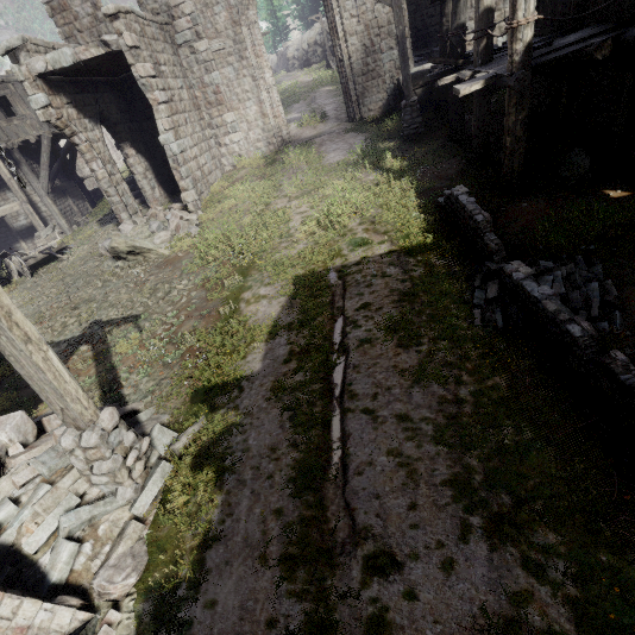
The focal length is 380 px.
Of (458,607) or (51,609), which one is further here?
(51,609)

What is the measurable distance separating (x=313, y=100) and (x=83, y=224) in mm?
17203

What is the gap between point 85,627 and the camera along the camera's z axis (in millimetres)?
3618

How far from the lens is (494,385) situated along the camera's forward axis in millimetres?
4835

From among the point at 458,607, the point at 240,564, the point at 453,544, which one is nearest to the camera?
the point at 458,607

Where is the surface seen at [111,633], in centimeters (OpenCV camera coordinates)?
(-204, 312, 362)

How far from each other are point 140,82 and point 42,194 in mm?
13124

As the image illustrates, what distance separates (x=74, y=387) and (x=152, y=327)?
4.24 metres

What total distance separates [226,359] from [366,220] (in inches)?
206

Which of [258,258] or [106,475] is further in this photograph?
[258,258]

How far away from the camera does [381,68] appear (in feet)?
56.6

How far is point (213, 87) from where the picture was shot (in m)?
17.1

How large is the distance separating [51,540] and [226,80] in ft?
60.9

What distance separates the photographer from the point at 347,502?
4.11 metres

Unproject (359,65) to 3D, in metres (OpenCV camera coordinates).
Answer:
(1.85, -11.14, 17.18)

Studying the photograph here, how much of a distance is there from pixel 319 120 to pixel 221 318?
629 inches

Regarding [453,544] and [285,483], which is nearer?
[453,544]

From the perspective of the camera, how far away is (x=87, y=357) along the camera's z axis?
8.24 m

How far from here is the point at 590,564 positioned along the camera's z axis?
319cm

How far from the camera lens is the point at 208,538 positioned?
409cm

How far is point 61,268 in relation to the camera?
51.3 feet

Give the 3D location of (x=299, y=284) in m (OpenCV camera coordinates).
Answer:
(-0.39, -0.68, 7.92)

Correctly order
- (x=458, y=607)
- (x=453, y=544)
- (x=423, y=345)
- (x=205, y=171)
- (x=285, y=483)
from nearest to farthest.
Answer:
1. (x=458, y=607)
2. (x=453, y=544)
3. (x=285, y=483)
4. (x=423, y=345)
5. (x=205, y=171)
